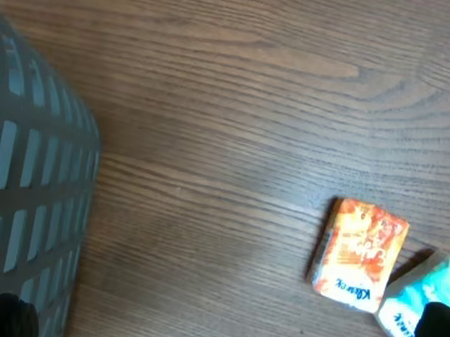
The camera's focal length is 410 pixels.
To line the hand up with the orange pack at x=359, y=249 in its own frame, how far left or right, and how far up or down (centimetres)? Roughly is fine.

right 10 cm, then down 11 cm

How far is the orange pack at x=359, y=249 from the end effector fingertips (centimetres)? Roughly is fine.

about 24 cm

